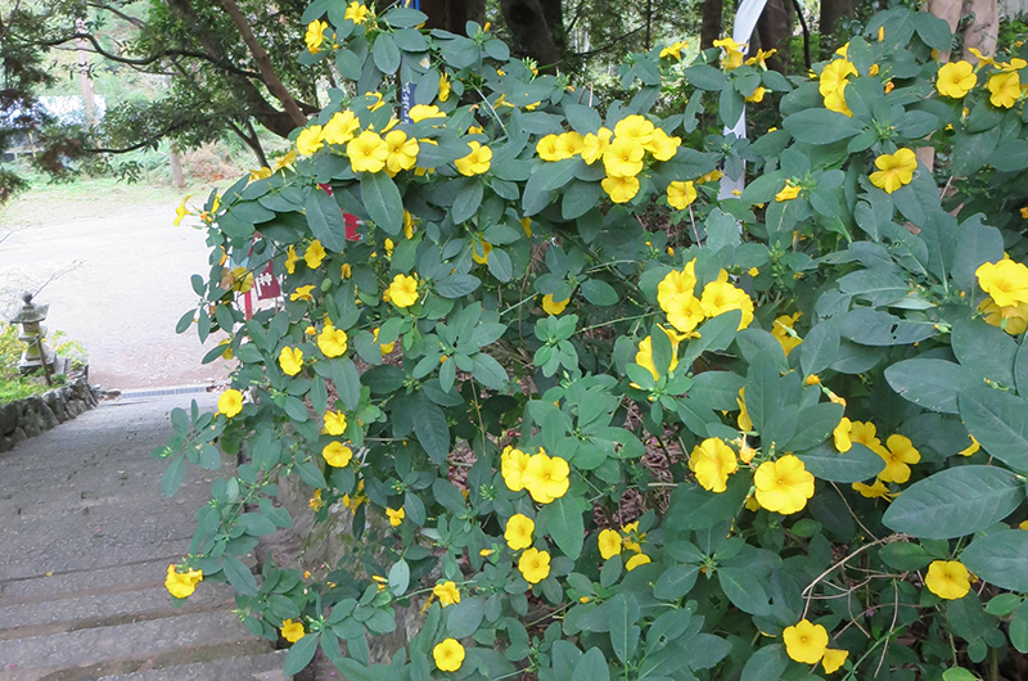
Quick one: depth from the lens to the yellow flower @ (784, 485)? 81.3 cm
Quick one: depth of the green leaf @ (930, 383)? 79.8 cm
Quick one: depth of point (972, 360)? 79.9 cm
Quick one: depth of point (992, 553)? 75.5 cm
